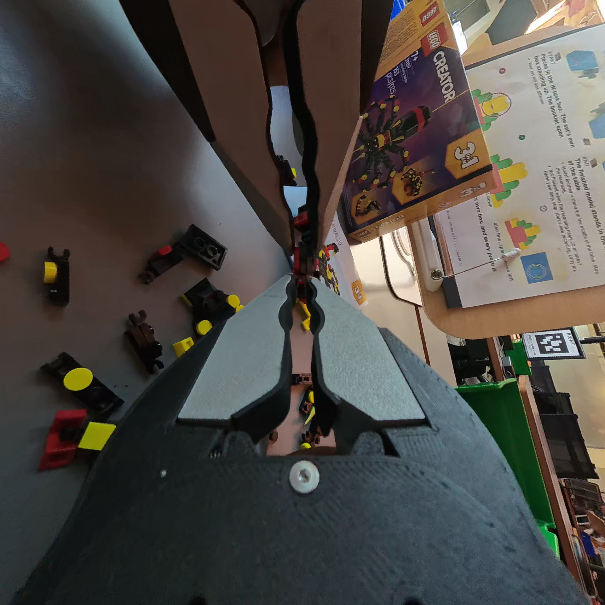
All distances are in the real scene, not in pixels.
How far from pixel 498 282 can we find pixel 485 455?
0.290m

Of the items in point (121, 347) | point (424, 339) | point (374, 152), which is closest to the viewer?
point (121, 347)

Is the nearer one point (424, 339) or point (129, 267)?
point (129, 267)

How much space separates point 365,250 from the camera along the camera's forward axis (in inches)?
12.89

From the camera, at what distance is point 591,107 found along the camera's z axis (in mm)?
276

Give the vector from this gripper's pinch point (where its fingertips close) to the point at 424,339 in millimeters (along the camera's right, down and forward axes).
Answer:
(211, 77, 283)

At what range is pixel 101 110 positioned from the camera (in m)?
0.123

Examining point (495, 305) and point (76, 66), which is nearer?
point (76, 66)

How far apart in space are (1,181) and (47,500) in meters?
0.113

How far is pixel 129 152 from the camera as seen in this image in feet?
0.422

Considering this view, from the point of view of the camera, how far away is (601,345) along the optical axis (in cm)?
437.6

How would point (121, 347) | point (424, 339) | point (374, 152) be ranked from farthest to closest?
1. point (424, 339)
2. point (374, 152)
3. point (121, 347)

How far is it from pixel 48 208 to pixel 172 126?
0.285 ft

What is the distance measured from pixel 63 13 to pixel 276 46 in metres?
0.102

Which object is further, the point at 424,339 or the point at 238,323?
the point at 424,339

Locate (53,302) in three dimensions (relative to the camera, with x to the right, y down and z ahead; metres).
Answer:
(-0.091, 0.000, 0.093)

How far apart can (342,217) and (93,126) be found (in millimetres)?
230

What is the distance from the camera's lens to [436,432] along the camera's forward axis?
62 mm

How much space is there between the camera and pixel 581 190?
0.890 feet

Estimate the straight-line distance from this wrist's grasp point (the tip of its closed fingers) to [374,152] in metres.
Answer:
0.202

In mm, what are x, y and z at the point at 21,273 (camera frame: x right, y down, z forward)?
(-101, -11, 91)

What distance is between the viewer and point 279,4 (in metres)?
0.102

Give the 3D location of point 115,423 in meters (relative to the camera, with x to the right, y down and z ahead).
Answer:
(-0.074, 0.048, 0.100)

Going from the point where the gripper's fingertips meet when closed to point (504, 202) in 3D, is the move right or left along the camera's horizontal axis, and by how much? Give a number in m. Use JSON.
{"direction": "right", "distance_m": 0.229}

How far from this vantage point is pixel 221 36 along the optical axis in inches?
3.32

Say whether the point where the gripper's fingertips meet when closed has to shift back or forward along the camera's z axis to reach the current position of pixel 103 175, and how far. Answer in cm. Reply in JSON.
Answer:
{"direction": "back", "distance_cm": 3.5}

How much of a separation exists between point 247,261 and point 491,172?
21.1 centimetres
